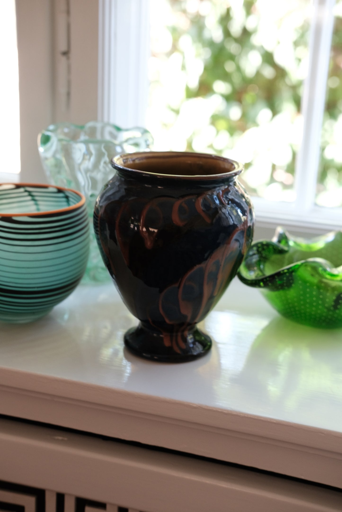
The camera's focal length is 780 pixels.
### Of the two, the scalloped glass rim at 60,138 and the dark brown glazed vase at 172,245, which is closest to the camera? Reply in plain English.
Of the scalloped glass rim at 60,138 and the dark brown glazed vase at 172,245, nearest the camera position is the dark brown glazed vase.

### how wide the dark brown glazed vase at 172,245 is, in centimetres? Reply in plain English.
Side to side, the width of the dark brown glazed vase at 172,245 is about 13.3 centimeters.

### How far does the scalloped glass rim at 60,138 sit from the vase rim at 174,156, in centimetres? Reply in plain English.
The vase rim at 174,156 and the scalloped glass rim at 60,138 are 17.9 centimeters apart.

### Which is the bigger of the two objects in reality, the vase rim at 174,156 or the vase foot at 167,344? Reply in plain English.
Going by longest dimension, the larger of the vase rim at 174,156 and the vase foot at 167,344 is the vase rim.

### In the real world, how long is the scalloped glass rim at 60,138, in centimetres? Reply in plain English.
The longest measurement of the scalloped glass rim at 60,138 is around 12.5 centimeters.

